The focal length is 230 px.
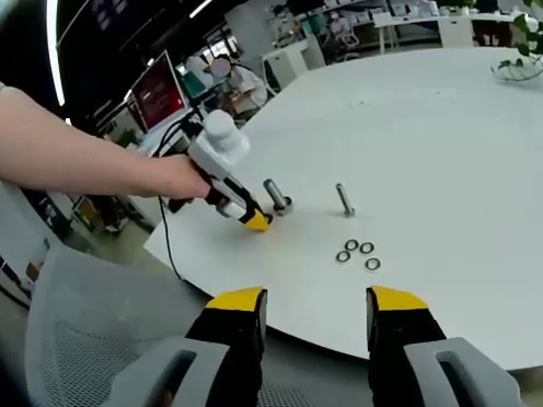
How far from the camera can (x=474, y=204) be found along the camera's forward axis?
22.5cm

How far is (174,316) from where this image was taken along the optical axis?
14.45 inches

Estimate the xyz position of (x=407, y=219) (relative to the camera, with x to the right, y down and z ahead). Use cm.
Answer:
(18.3, 2.4, 27.5)

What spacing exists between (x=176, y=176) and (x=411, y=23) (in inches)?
218.18

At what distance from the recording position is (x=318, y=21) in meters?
3.228

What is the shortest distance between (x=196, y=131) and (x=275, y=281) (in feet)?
0.783

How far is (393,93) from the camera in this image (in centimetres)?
53.7

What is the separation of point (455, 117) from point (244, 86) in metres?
2.371

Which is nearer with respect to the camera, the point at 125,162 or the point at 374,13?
the point at 125,162

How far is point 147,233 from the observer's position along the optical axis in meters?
2.500

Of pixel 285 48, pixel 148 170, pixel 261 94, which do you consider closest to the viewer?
pixel 148 170

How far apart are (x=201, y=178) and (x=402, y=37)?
5.529m

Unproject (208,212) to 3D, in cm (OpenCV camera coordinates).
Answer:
(-15.2, 2.3, 54.6)

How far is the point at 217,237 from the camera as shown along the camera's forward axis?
459mm

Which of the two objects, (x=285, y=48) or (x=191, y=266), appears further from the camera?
(x=285, y=48)

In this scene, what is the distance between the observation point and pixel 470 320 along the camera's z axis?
14.8 centimetres

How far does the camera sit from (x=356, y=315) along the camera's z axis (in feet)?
0.749
